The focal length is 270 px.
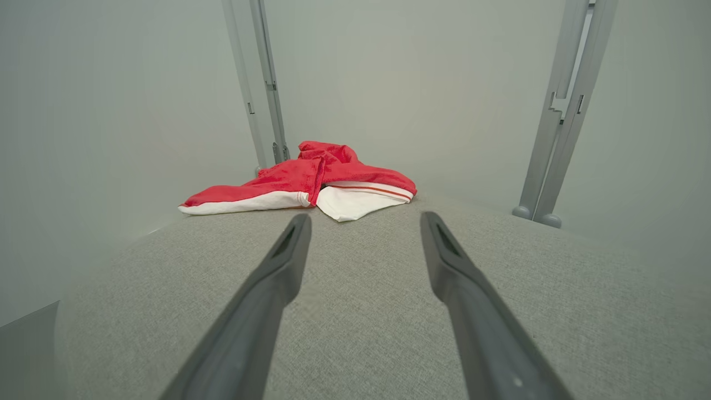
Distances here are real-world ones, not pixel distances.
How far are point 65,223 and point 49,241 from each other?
56mm

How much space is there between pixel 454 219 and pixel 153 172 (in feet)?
2.60

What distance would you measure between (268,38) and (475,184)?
94.2cm

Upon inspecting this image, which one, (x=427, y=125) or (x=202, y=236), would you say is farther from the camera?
(x=427, y=125)

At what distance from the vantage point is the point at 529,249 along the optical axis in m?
0.32

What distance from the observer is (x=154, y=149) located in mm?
733

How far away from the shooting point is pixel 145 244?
399mm

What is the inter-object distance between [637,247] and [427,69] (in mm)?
602

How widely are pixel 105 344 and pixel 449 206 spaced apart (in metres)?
0.44

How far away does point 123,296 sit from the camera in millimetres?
306

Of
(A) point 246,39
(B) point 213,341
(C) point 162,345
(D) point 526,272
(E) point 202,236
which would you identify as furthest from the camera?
(A) point 246,39

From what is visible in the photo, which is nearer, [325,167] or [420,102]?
[325,167]

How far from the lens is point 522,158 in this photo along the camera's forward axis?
0.63m

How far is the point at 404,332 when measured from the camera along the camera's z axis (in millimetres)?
231

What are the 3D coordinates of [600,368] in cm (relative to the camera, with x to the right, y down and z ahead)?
(17.8, 12.3, 19.1)

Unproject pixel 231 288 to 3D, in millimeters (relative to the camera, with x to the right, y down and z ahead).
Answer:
(-133, 96, 295)

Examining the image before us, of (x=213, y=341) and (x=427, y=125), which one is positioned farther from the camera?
(x=427, y=125)

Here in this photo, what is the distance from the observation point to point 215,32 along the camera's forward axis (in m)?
0.76

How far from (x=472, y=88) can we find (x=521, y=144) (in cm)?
17.3

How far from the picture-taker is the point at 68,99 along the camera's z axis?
58.3 cm

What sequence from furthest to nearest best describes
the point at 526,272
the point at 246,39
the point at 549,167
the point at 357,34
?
the point at 246,39, the point at 357,34, the point at 549,167, the point at 526,272

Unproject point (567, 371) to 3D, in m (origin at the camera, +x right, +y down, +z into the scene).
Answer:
(0.153, 0.124, 0.192)

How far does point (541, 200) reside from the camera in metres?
0.63
